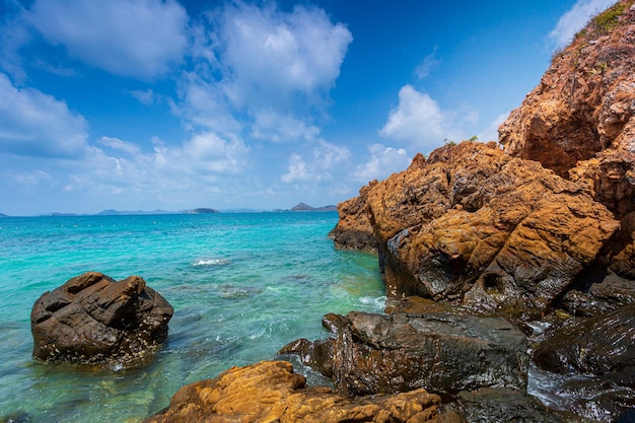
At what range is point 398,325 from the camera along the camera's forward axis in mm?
7609

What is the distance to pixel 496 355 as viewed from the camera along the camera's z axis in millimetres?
6777

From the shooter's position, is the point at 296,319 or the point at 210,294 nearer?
the point at 296,319

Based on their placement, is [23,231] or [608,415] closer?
[608,415]

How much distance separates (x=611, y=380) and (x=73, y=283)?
15840 mm

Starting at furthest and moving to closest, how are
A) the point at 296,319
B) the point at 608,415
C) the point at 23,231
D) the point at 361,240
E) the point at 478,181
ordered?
the point at 23,231
the point at 361,240
the point at 478,181
the point at 296,319
the point at 608,415

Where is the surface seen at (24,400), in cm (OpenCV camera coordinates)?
(-759, 489, 773)

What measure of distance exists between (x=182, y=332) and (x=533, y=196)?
51.2ft

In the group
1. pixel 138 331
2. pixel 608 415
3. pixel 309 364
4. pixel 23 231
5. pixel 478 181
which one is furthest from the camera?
pixel 23 231

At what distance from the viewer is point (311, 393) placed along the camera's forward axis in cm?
537

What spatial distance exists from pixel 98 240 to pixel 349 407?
55.8 metres

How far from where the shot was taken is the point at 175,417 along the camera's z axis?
212 inches

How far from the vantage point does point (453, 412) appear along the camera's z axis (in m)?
5.16

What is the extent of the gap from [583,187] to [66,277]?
1247 inches

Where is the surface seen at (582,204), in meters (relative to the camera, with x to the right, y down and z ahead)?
(9.99, -0.27, 11.23)

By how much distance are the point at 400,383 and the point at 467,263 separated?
23.1ft

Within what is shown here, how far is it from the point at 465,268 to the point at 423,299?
210cm

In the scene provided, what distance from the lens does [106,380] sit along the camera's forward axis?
8.47 metres

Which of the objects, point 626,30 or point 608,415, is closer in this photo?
point 608,415

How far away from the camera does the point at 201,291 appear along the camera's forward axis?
57.9 ft

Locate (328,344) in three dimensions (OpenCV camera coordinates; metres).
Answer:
(0.31, 3.85, 8.64)

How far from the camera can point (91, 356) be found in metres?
9.36

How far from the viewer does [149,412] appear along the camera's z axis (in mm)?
7164
